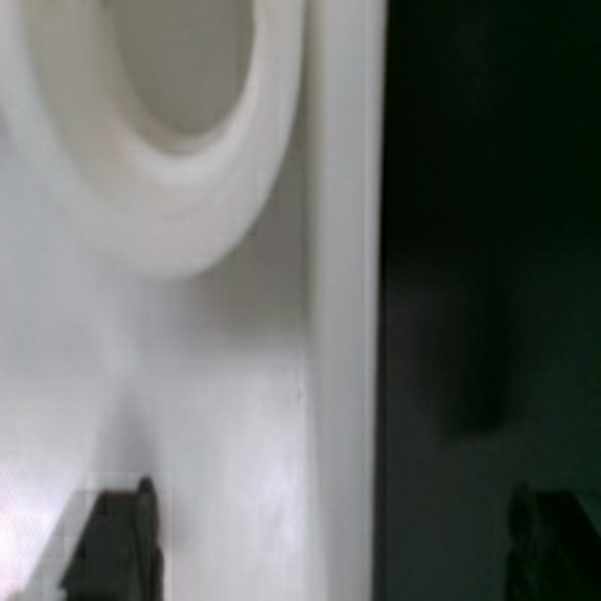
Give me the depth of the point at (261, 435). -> ~9.4cm.
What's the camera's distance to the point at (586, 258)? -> ~9.2cm.
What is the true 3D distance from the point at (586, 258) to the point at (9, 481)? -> ~12.7cm.
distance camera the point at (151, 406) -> ~9.0cm.
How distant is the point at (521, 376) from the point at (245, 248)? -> ~6.4cm.
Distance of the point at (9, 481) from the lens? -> ~9.0cm.
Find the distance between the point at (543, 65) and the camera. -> ~8.3cm.
